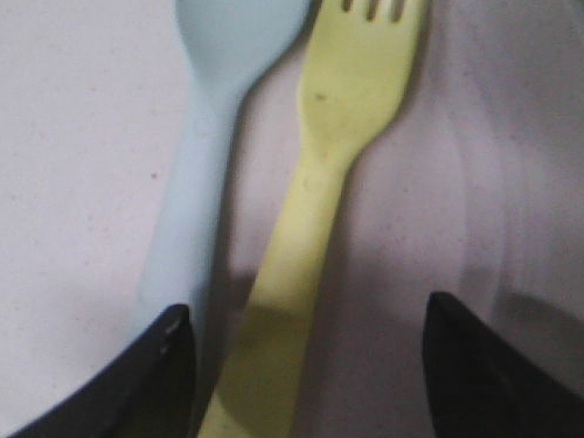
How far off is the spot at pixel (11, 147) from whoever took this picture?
approximately 143 mm
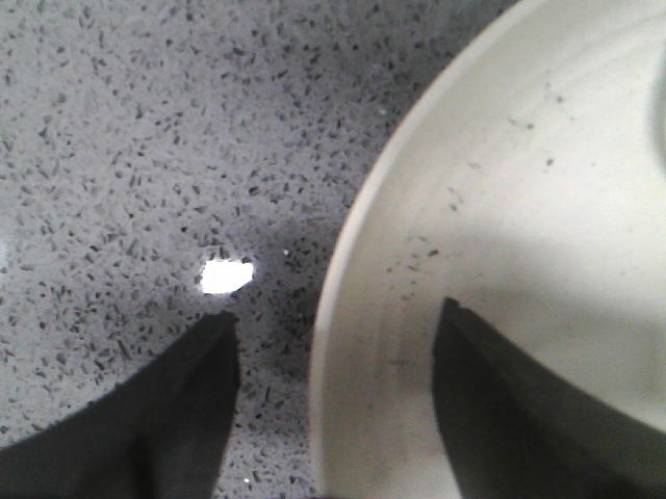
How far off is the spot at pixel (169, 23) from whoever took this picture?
approximately 129 mm
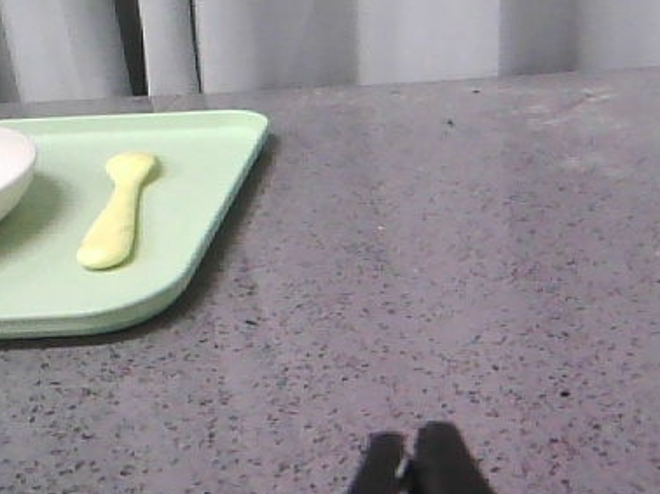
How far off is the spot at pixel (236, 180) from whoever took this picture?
approximately 444 mm
